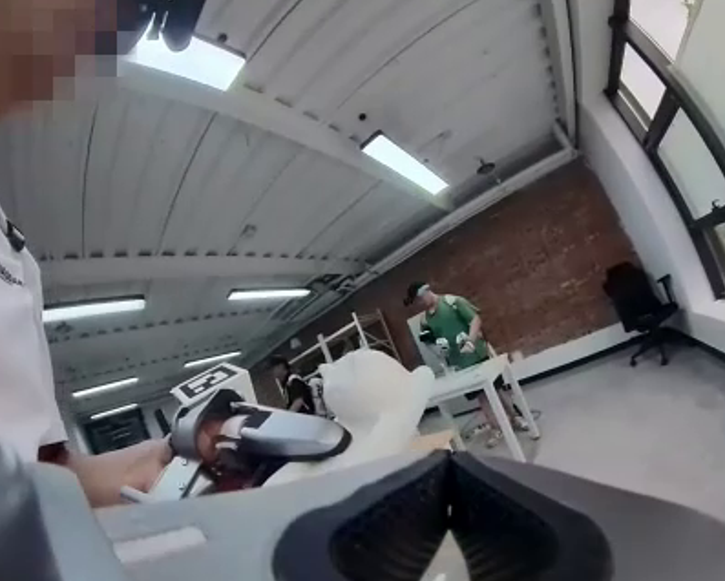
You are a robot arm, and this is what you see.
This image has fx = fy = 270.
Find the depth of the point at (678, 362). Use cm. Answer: 129.8
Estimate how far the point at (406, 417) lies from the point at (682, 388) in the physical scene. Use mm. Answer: 2314
